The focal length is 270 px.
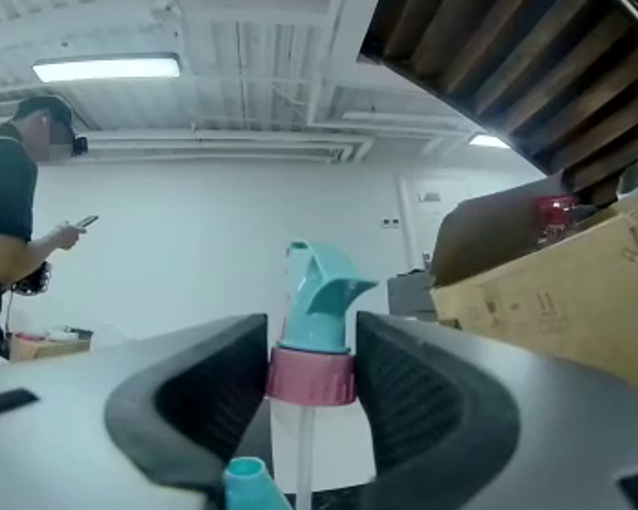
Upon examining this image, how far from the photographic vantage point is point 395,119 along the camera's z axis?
7.310 feet

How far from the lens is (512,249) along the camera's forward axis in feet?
2.268

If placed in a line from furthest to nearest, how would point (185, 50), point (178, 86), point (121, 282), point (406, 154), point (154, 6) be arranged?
1. point (406, 154)
2. point (121, 282)
3. point (178, 86)
4. point (185, 50)
5. point (154, 6)

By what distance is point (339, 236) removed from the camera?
2.720m

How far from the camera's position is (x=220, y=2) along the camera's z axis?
1.151 m

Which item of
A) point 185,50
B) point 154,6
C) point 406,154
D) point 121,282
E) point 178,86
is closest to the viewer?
point 154,6

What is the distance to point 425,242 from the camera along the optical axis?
9.316 feet

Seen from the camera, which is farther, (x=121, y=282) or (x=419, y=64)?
(x=121, y=282)

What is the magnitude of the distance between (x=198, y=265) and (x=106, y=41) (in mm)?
2051

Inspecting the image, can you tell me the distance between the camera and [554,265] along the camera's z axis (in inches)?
12.01

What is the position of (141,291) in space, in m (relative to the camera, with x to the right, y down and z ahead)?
(-1.622, 0.405, 2.349)

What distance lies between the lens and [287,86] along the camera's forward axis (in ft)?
6.872

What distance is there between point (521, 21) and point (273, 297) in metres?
2.749

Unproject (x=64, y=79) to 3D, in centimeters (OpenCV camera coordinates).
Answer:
(-183.8, -112.0, 125.2)

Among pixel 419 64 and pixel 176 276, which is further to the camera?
pixel 176 276

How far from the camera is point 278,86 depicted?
2078 millimetres

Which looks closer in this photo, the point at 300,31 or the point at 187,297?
the point at 300,31

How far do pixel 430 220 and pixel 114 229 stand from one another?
3280 millimetres

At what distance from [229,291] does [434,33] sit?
2.594 m

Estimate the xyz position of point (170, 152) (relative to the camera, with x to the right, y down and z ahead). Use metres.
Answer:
(-1.515, -0.976, 2.440)

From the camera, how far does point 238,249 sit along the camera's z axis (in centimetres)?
254.9

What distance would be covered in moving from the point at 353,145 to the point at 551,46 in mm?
1864

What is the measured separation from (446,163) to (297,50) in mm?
2258
